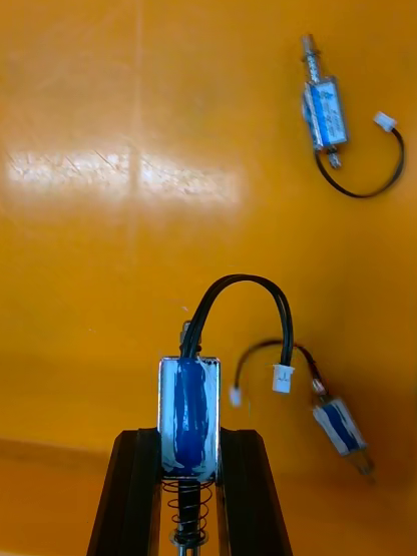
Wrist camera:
- far object point 186,510 vs point 253,196: Point 253,196.
- d(point 299,502, point 253,196): 15.6 centimetres.
- point 299,502 depth estimate: 20.5 centimetres.
- point 95,278 distance to camera: 21.0 centimetres.
- depth to point 36,533: 17.7 centimetres.
- depth reading for point 190,274: 20.6 centimetres.
- range to point 359,82: 18.4 centimetres.
